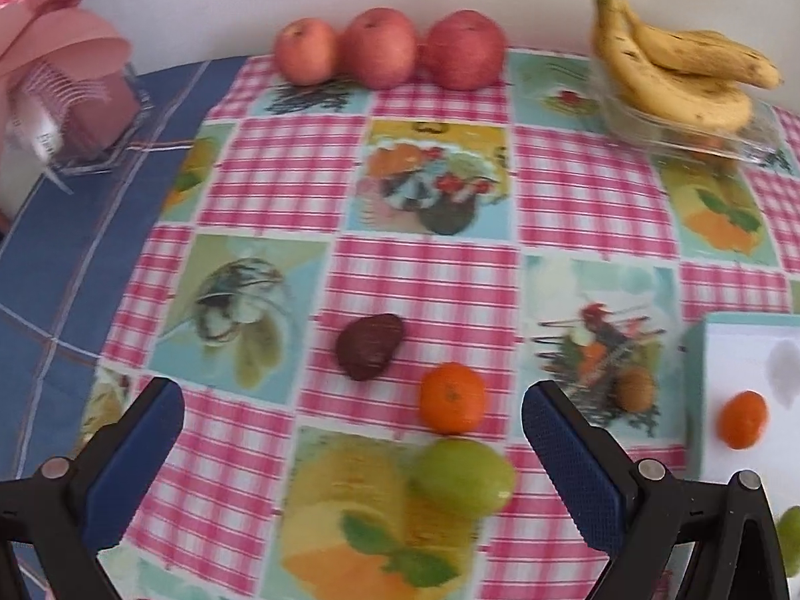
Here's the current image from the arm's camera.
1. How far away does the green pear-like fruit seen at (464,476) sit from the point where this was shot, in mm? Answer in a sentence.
The green pear-like fruit seen at (464,476) sits 168 millimetres from the camera.
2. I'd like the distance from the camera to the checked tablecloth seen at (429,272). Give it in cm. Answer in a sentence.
In camera coordinates, the checked tablecloth seen at (429,272) has a depth of 26.0 centimetres.
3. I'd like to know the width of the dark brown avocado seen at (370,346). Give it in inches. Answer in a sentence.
The estimated width of the dark brown avocado seen at (370,346) is 1.3 inches.
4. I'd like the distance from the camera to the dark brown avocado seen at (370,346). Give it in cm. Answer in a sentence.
Relative to the camera, the dark brown avocado seen at (370,346) sits at a depth of 21.8 centimetres.
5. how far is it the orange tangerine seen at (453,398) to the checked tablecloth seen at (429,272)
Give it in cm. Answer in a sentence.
The 3D distance between the orange tangerine seen at (453,398) and the checked tablecloth seen at (429,272) comes to 9.2 centimetres.
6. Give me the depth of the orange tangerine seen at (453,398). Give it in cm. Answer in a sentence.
The orange tangerine seen at (453,398) lies at roughly 19.1 centimetres from the camera.
